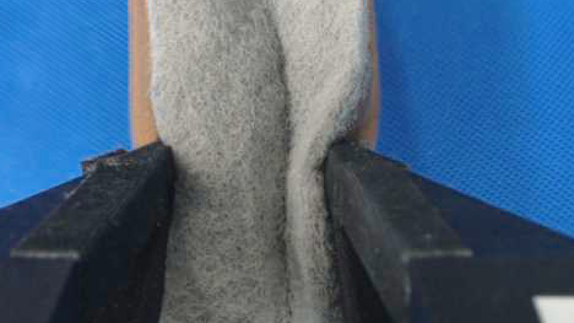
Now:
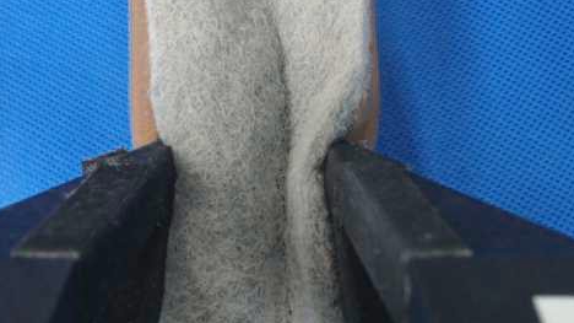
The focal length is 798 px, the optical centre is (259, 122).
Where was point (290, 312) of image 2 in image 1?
moved
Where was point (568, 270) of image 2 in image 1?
on the gripper
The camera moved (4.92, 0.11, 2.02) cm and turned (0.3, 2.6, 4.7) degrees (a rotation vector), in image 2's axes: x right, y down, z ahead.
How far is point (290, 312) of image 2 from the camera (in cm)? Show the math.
Same point in image 1: it moved, so can't triangulate
Depth ≈ 15.6 cm
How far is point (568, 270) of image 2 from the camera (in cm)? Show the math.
Same point in image 1: it moves with the camera, so can't triangulate
Depth ≈ 8.0 cm
